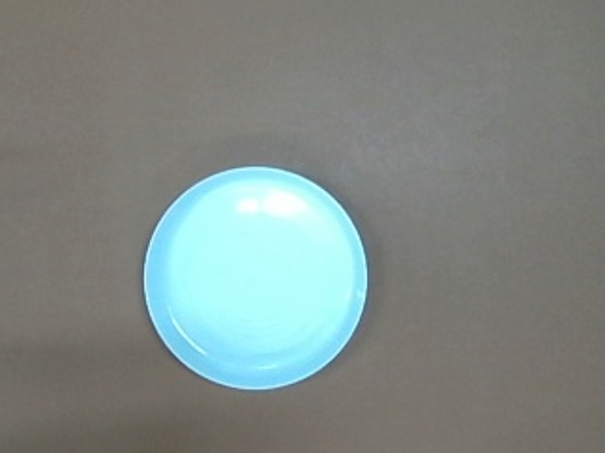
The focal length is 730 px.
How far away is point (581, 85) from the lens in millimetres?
622

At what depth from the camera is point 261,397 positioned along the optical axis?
61.1 centimetres

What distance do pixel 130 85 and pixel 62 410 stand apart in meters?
0.28

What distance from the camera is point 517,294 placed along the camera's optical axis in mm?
620

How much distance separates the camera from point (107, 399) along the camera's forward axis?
0.60 meters

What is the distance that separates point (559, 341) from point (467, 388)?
85mm

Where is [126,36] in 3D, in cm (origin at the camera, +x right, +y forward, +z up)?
(-14.6, 60.5, 15.7)

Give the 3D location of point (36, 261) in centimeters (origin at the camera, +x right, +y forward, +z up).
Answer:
(-22.7, 60.2, -2.9)

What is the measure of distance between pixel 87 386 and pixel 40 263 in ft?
0.37

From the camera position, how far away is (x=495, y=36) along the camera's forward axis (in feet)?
2.03

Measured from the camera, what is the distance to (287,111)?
0.61 m

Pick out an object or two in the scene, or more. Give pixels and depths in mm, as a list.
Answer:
- pale blue round plate (255, 279): 608 mm

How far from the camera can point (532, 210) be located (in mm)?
621

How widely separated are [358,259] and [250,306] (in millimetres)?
98

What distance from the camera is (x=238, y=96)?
0.61 metres
